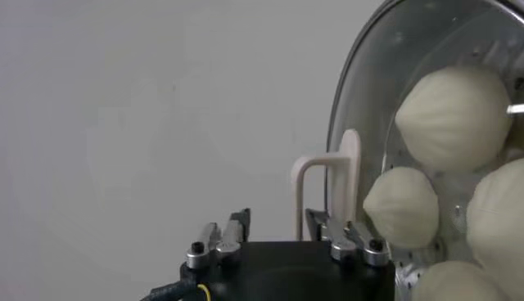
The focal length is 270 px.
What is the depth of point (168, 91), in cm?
48.4
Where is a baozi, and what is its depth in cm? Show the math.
Pixel: (401, 204)
Edges: (376, 227), (433, 191)
Size in pixels = √((433 − 376)² + (227 − 191)²) = 67 px
True size ≈ 6.2 cm
Distance = focal length × true size / size in pixels = 270 × 6.2 / 67 = 25.0 cm
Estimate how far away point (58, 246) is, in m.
0.50
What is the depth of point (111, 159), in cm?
49.0
